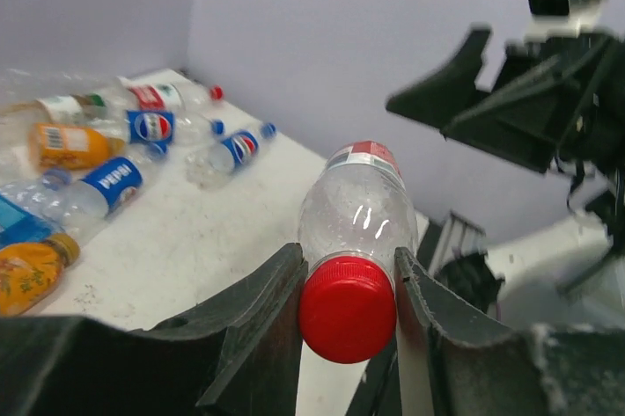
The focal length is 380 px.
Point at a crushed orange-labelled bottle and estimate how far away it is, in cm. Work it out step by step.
Position in the image: (27, 264)
Opposite edges: (25, 243), (40, 300)
Size in the image = sqrt((40 - 25)^2 + (300 - 243)^2) = 59 px
Physical size: about 6.7 cm
Distance from the camera = focal length * physical size / size in the image = 380 * 6.7 / 59 = 43.2 cm
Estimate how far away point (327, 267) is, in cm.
12.5
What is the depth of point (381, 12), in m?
0.716
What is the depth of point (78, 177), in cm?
54.7
